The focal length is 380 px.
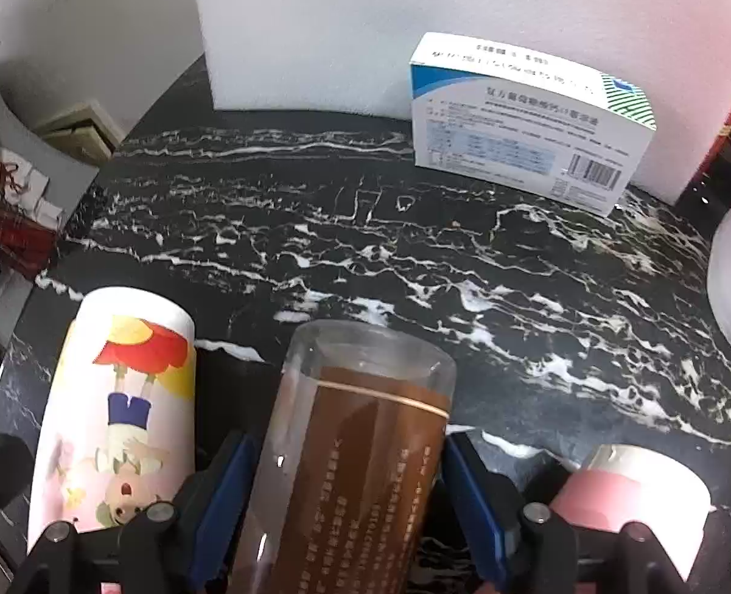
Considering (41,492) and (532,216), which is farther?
(532,216)

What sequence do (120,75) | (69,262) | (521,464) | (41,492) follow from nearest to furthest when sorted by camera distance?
1. (41,492)
2. (521,464)
3. (69,262)
4. (120,75)

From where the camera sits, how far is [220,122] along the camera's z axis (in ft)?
0.87

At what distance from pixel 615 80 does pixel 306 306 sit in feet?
0.67

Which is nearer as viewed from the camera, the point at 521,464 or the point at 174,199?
the point at 521,464

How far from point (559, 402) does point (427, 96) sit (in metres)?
0.16

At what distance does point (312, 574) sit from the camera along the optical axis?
0.259 feet

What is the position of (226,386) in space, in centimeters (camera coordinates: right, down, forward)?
(-6.8, 4.3, 16.9)

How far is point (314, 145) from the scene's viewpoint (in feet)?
0.77

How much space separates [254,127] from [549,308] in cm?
23.4

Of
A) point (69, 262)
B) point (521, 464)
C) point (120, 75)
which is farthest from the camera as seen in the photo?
point (120, 75)

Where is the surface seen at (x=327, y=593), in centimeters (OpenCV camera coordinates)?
(-0.9, 7.9, 7.7)

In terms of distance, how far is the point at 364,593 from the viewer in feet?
0.26

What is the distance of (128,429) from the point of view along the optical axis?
10.4 centimetres

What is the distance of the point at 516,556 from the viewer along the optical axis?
6.3 cm

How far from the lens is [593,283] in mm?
170

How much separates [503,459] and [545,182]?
145 millimetres

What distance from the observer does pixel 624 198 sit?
191mm

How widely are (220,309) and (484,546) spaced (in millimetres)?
166

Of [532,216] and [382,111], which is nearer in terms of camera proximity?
[532,216]

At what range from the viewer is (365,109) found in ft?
0.78

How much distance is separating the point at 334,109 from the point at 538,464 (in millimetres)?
251

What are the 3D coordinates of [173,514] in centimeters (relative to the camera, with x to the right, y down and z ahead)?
(-4.4, 4.9, 6.7)
